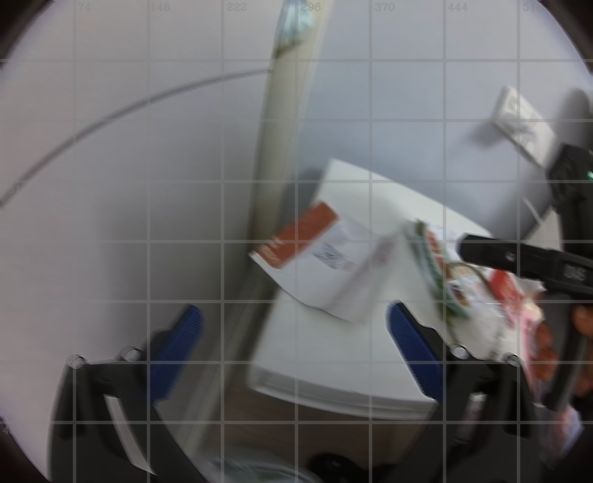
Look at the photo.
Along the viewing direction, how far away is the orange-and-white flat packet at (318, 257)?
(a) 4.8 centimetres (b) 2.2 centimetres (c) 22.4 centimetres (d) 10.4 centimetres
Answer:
c
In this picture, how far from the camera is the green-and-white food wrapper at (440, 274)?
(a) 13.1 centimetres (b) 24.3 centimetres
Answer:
b
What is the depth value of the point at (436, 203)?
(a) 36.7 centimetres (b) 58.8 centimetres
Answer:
a
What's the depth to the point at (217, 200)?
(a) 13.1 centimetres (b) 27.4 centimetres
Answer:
b
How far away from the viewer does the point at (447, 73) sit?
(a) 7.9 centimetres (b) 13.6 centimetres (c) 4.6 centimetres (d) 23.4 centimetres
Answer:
d
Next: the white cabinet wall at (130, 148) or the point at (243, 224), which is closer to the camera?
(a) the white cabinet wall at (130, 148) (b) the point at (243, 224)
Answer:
a
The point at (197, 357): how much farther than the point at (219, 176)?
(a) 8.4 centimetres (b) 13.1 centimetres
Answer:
b
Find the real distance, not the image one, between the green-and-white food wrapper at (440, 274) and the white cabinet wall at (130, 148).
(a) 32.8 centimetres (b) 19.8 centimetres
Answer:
a
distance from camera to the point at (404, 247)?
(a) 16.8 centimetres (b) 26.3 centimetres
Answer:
b
